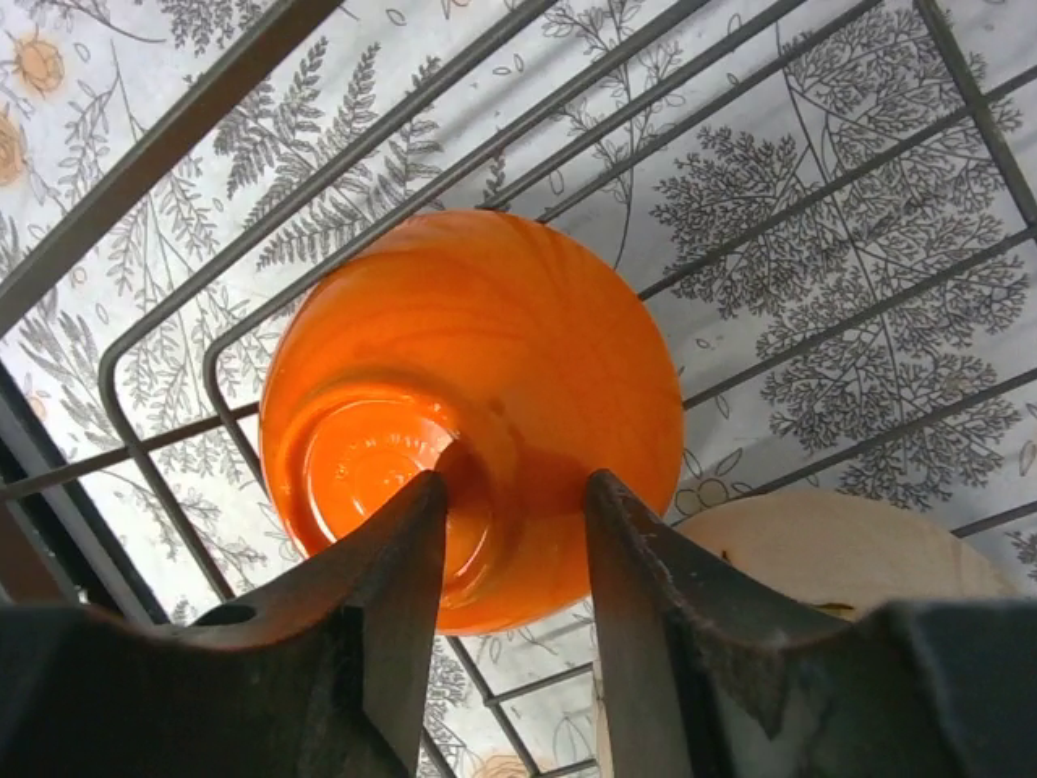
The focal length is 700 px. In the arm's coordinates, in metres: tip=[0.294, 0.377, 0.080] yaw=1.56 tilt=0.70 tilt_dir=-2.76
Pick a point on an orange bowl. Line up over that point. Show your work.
Orange bowl: at (470, 357)
Where the gripper would land: (514, 483)
Gap right in the picture ≈ -0.009 m
Gap up in the picture ≈ 0.027 m
Picture right, in the arm's axes = (cos(yaw), sin(yaw)) = (cos(1.56), sin(1.56)) = (0.011, 1.000)
Picture up, in the arm's axes = (-sin(yaw), cos(yaw)) = (-1.000, 0.011)
Move = gap right * picture right + gap up * picture up = -0.009 * (0.011, 1.000) + 0.027 * (-1.000, 0.011) = (-0.027, -0.009) m
Goal = tip + move = (0.294, 0.377) + (-0.027, -0.009) = (0.267, 0.368) m
Length of the move = sqrt((-0.027)^2 + (-0.009)^2) = 0.028 m
Lined up before the move (within 0.02 m)? 0.028 >= 0.02, so no
